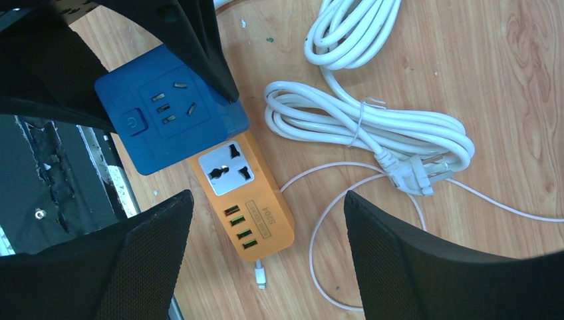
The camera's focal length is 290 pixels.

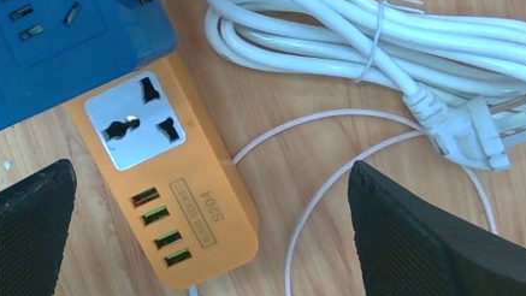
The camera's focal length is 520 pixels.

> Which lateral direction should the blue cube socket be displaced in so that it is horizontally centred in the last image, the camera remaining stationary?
Right.
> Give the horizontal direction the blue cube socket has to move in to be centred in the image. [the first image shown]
Right.
